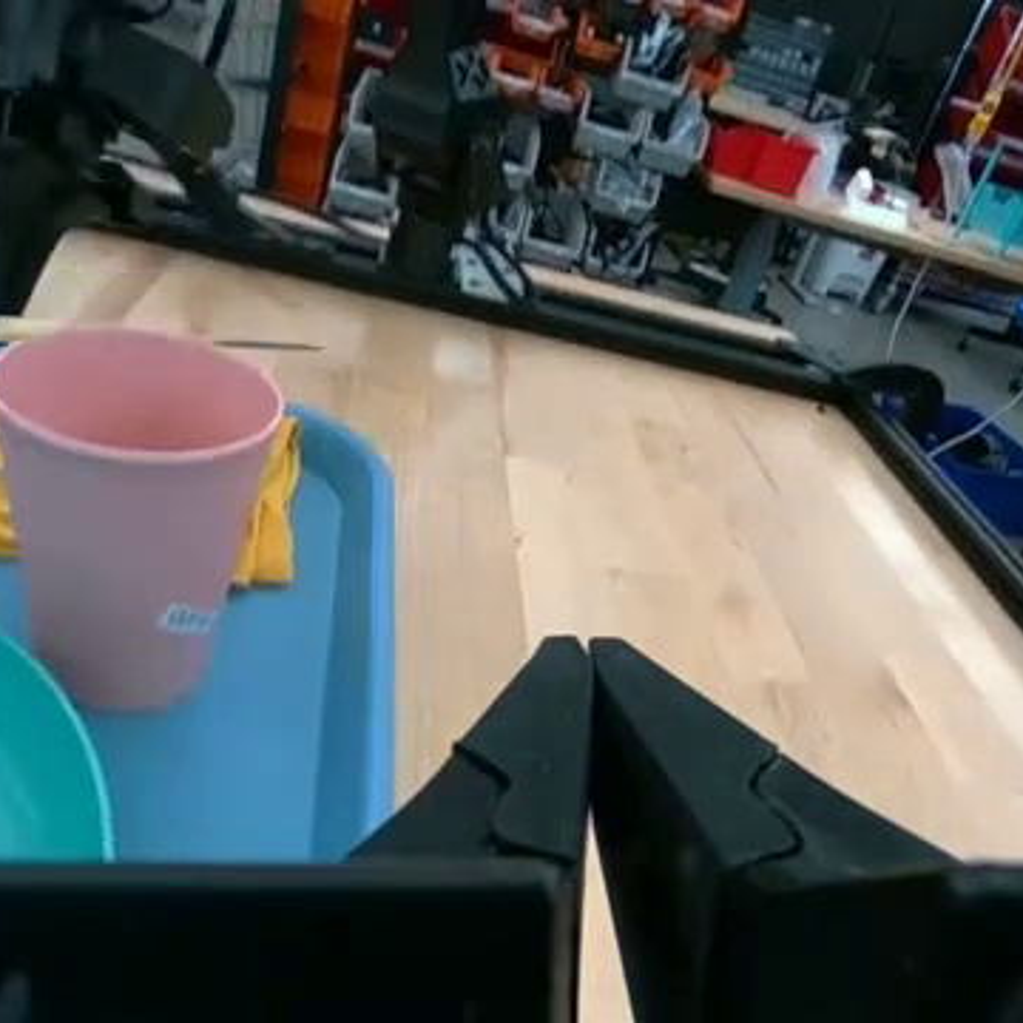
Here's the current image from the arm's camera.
**Question:** How much jaw opening does the pink cup require?
**Answer:** 67 mm.

**Question:** how long is the pink cup actually, not in the image
**Answer:** 116 mm.

